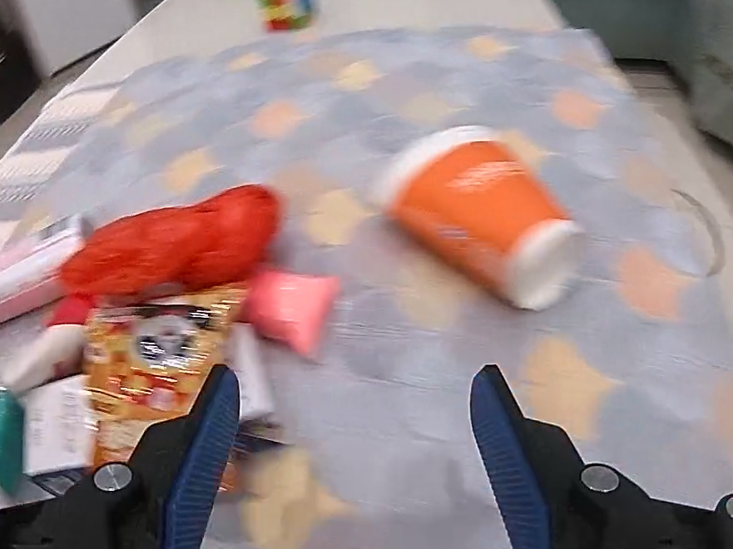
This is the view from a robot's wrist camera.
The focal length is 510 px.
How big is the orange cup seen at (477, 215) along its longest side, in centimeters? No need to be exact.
13 cm

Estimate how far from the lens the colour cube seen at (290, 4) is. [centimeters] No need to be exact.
62 cm

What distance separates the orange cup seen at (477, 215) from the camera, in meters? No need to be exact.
0.27 m

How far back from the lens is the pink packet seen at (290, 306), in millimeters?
279 mm

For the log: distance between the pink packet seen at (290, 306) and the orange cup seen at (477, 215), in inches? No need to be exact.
4 in

